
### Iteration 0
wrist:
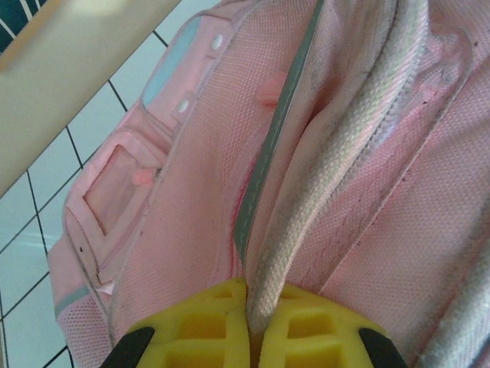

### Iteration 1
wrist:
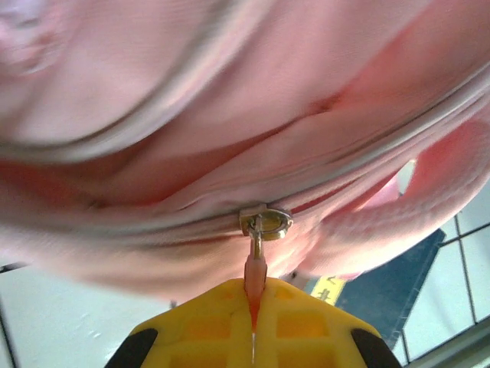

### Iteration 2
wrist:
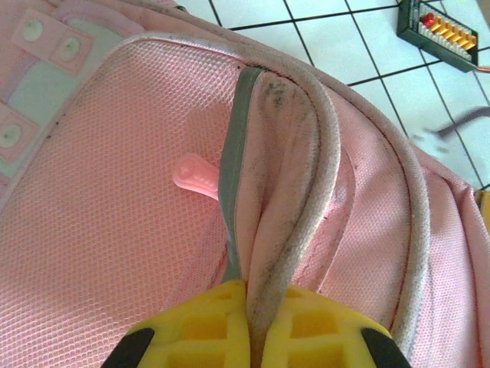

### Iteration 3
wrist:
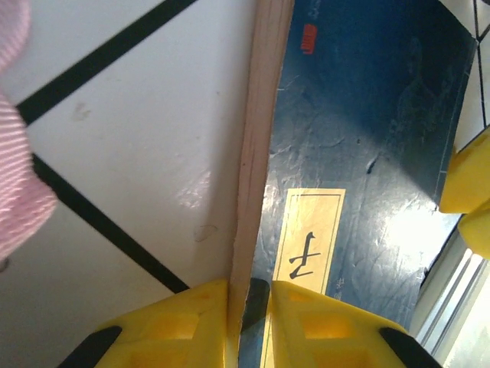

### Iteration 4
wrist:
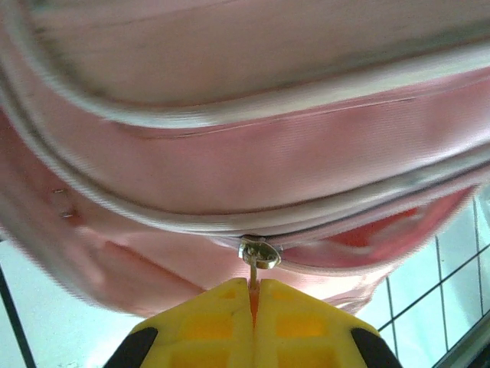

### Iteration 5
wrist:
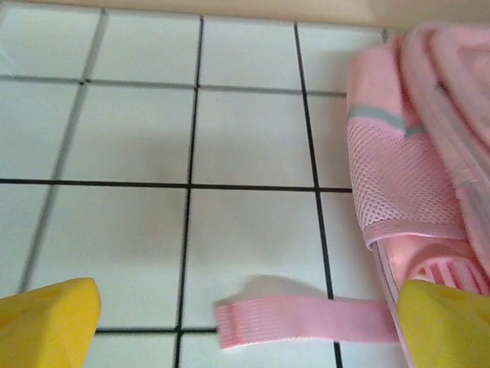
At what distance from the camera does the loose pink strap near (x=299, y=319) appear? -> The depth is 19.5 cm.
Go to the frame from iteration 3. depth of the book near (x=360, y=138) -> I'd estimate 10.7 cm.
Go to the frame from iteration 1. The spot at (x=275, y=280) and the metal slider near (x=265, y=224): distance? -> Close to 1.7 cm.
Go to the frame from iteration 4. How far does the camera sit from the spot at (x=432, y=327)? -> The camera is 36.7 cm from the spot at (x=432, y=327).
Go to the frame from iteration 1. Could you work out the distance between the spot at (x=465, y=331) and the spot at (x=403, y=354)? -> My estimate is 8.7 cm.
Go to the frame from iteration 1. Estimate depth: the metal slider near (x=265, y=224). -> I'd say 9.3 cm.
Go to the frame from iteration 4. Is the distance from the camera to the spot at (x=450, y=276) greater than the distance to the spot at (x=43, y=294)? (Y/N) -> Y
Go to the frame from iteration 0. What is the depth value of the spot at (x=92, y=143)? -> The depth is 42.5 cm.
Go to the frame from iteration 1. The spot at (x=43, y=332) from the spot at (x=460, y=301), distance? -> Roughly 38.3 cm in a straight line.
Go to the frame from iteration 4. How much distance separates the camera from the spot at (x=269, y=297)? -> 7.8 cm or so.
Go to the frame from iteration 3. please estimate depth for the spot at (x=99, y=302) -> Roughly 7.4 cm.
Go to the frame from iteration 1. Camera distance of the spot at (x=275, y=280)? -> It's 8.8 cm away.
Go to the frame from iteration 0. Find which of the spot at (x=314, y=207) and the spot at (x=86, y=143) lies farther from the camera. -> That's the spot at (x=86, y=143).
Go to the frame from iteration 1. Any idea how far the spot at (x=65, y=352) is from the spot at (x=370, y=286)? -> Close to 24.2 cm.
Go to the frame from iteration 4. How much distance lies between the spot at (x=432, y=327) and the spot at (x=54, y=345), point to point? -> approx 40.0 cm
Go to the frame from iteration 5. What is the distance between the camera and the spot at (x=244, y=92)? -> It's 27.7 cm away.
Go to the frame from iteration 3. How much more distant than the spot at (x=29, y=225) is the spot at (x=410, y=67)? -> The spot at (x=410, y=67) is 5.3 cm farther back.
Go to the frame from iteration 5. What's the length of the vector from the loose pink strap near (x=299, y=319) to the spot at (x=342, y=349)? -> Roughly 3.2 cm.
